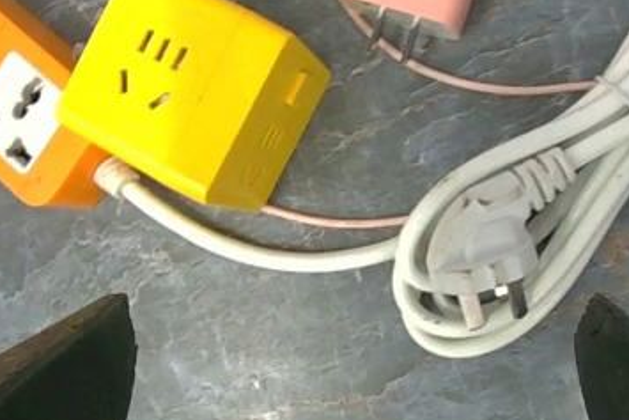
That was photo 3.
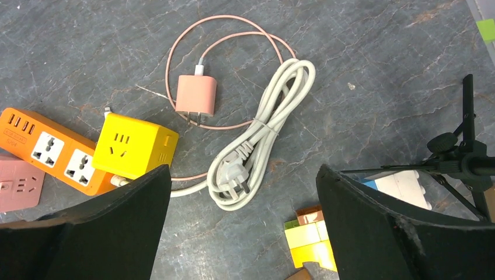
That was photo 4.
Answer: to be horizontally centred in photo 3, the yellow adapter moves right.
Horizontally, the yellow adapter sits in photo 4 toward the left.
